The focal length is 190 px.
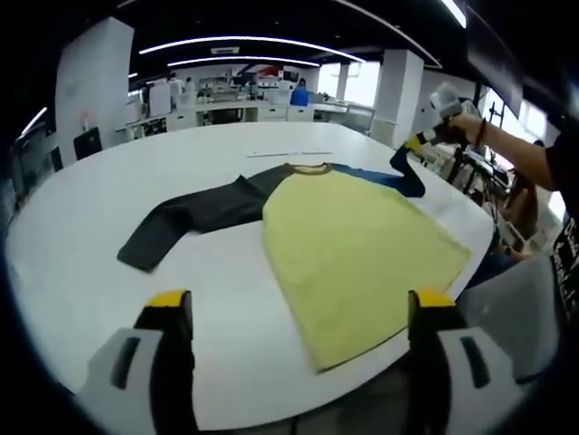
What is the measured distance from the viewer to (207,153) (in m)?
0.557

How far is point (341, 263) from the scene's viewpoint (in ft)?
0.836

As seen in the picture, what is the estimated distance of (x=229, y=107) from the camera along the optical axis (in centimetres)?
203.1

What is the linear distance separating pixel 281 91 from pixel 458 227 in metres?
2.575

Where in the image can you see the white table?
(81, 227)

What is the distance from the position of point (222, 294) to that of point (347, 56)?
6.787 m

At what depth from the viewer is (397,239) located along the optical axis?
0.997 feet

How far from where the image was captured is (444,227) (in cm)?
35.4

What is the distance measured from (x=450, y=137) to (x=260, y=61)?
7.505 meters

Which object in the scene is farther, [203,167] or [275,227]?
[203,167]

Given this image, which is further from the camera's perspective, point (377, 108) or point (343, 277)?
point (377, 108)

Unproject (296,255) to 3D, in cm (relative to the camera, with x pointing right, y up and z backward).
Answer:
(-0.2, -5.6, -25.9)

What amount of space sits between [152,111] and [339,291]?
2562 mm

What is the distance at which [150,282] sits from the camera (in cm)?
18.6

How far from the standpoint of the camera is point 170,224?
0.270 meters

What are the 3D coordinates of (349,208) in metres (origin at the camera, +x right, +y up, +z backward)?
(0.101, 0.010, -0.366)

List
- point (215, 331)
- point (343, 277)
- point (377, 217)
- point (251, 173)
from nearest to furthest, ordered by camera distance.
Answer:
point (215, 331)
point (343, 277)
point (377, 217)
point (251, 173)

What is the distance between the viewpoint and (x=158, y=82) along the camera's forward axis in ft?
4.496

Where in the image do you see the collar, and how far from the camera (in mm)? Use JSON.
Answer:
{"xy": [310, 169], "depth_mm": 496}

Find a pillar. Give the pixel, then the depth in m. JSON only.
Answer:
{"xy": [398, 91], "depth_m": 3.272}
